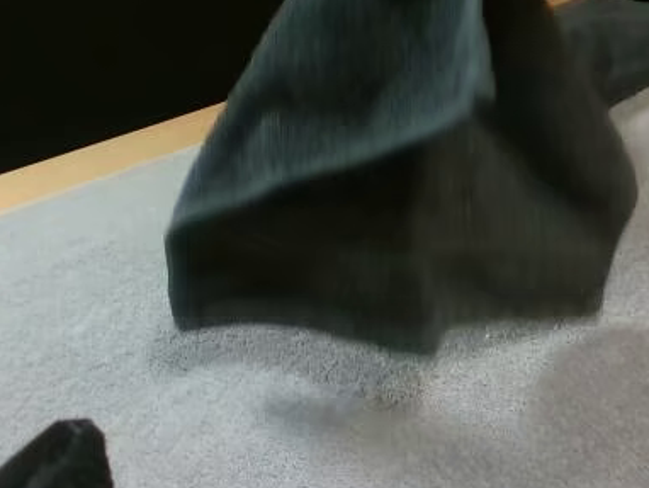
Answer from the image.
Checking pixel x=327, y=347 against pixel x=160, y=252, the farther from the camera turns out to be pixel x=160, y=252.
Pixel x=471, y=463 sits 512 millimeters from the camera.
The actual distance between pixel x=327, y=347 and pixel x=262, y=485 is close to 103 millimeters.
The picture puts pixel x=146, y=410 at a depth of 564 millimeters.
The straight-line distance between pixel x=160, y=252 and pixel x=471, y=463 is 268 millimeters.
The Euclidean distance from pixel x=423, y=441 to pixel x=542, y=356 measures 90 millimeters.
